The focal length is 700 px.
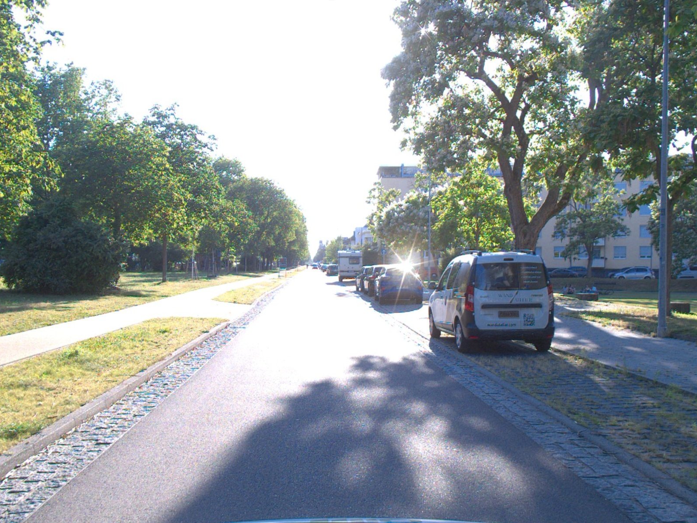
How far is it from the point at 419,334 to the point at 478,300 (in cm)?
436

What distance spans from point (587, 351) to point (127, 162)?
21.3 m

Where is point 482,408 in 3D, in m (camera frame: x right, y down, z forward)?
(1.47, 1.53, 7.78)

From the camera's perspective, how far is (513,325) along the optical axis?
12.5 metres

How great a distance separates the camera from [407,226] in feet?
151

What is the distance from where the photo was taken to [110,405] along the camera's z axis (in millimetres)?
7725

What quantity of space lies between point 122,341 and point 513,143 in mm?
19062

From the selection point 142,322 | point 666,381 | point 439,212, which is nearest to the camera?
point 666,381

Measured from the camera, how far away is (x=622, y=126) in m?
16.3

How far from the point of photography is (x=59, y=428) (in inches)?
245

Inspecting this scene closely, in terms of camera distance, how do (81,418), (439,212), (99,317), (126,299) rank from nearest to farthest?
(81,418)
(99,317)
(126,299)
(439,212)

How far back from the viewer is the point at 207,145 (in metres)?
39.4

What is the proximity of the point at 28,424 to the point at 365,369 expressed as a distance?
529 centimetres

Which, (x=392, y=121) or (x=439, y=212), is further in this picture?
(x=439, y=212)

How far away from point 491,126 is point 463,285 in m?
21.2

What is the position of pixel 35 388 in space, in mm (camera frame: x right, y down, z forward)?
(-3660, 1421, 8136)

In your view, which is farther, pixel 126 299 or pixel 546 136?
pixel 546 136

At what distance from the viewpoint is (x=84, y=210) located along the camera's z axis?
29.4 metres

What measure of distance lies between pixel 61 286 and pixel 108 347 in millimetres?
14112

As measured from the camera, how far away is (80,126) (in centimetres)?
7391

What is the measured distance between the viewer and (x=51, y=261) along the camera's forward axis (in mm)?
25124

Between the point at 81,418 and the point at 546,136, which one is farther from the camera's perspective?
the point at 546,136

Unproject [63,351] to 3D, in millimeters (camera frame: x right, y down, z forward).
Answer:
(-4556, 1373, 11149)
